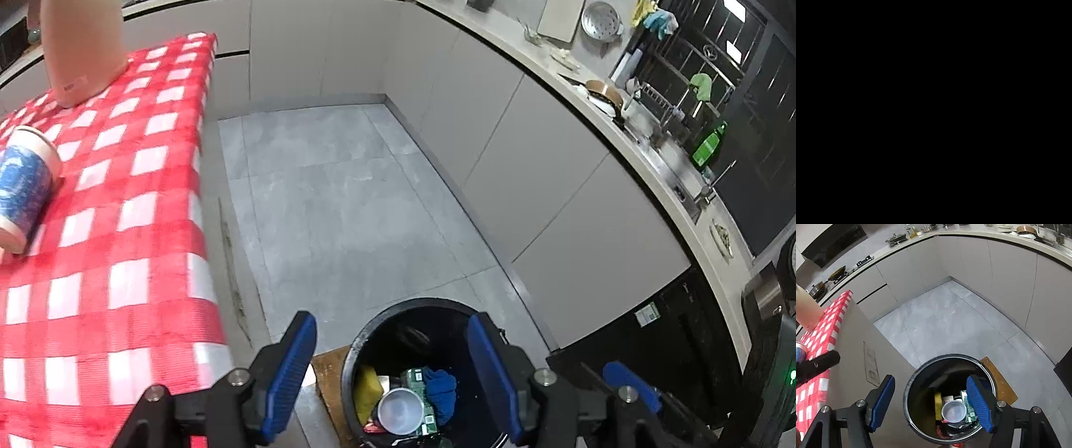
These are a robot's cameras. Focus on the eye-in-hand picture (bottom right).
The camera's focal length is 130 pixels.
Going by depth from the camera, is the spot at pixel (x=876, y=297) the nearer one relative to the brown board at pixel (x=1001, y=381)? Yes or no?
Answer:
no
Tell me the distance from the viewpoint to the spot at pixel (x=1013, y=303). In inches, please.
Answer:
37.9 in
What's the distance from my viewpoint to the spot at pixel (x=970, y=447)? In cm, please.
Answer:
63.7 cm
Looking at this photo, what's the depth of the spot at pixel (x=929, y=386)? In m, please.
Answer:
0.415 m
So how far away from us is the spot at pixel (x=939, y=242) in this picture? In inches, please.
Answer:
55.4 in
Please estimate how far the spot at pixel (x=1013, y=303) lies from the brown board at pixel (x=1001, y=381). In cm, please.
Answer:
78.4 cm
